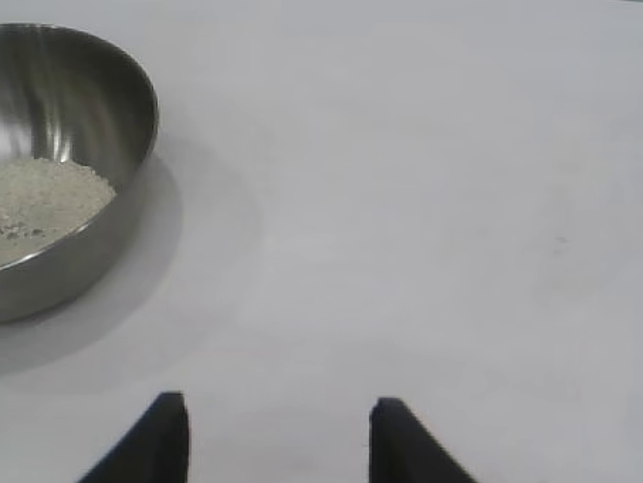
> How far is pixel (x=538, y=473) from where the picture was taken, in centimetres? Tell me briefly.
The depth of pixel (x=538, y=473) is 33.7 cm.
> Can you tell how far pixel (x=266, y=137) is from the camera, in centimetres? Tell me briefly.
The camera sees pixel (x=266, y=137) at a depth of 48.8 cm.
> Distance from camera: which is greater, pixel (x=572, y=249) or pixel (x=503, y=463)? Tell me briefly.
Comparing pixel (x=503, y=463) and pixel (x=572, y=249), the more distant object is pixel (x=572, y=249).
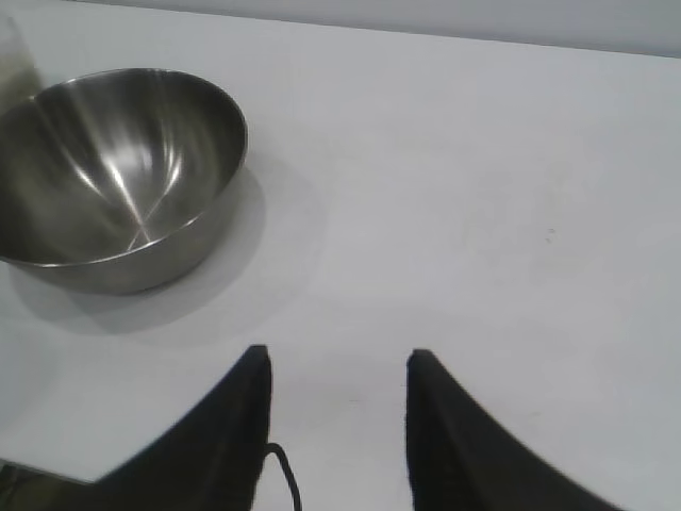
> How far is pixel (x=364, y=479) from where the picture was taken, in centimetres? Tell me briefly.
The depth of pixel (x=364, y=479) is 32.1 cm.
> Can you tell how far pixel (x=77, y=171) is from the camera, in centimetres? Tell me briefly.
The camera sees pixel (x=77, y=171) at a depth of 46.4 cm.
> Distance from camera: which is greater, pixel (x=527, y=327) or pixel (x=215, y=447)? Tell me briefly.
Comparing pixel (x=215, y=447) and pixel (x=527, y=327), the more distant object is pixel (x=527, y=327).
